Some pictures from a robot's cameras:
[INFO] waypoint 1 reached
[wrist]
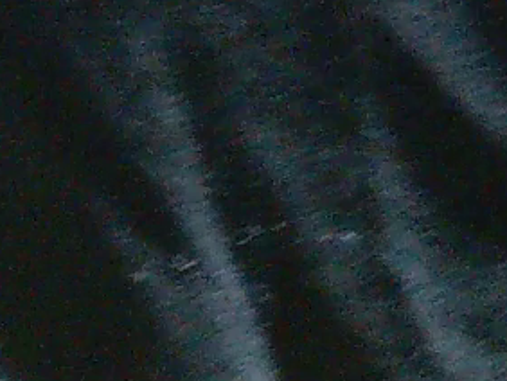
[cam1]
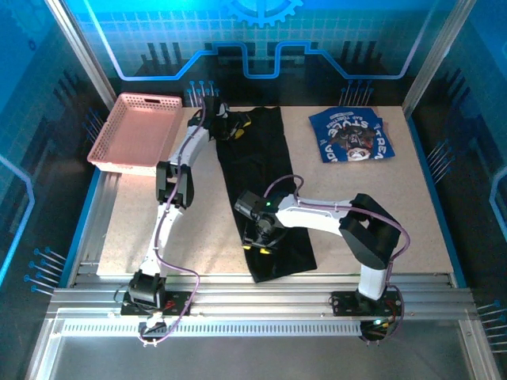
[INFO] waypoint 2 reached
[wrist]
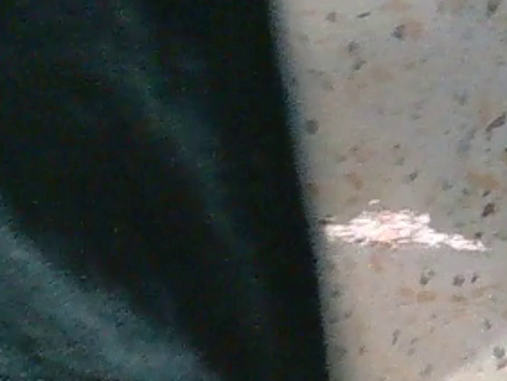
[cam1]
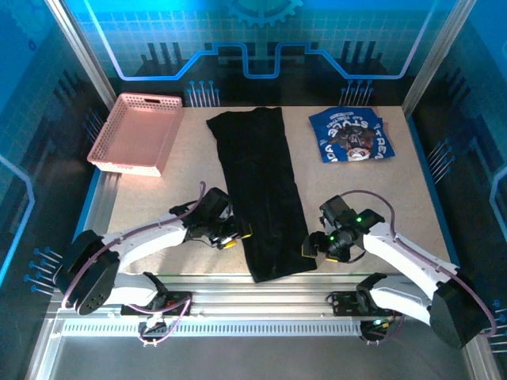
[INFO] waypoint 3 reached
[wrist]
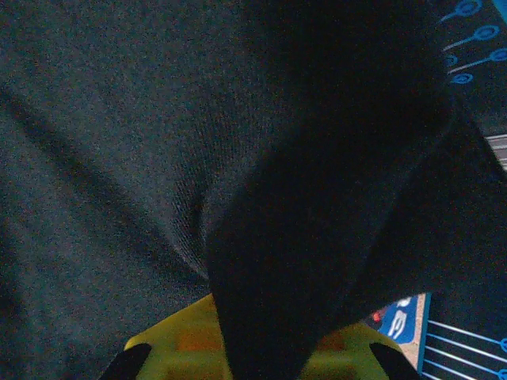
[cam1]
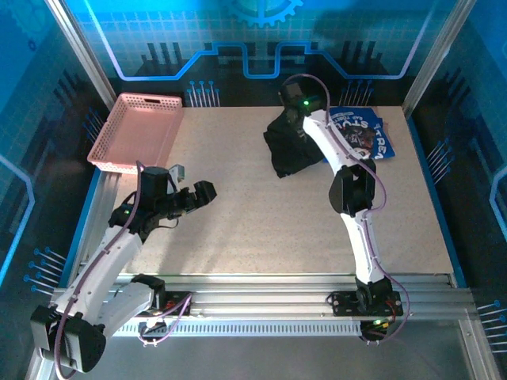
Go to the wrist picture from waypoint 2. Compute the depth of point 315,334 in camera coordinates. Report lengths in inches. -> 5.0
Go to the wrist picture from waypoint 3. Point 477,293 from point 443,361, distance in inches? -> 4.2
